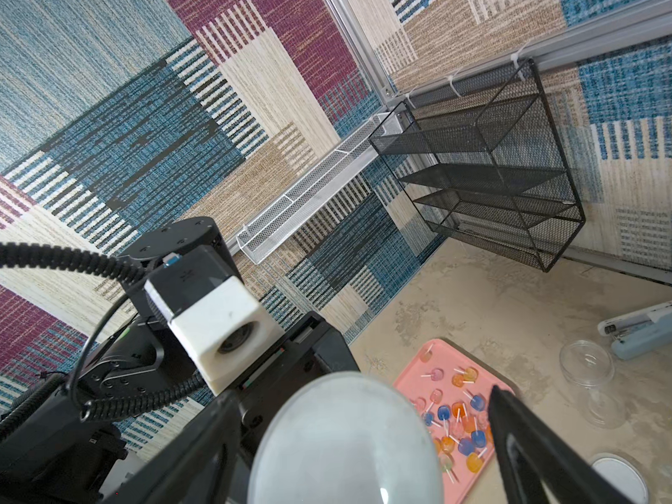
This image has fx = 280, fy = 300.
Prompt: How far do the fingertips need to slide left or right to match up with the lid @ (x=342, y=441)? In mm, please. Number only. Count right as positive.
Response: -7

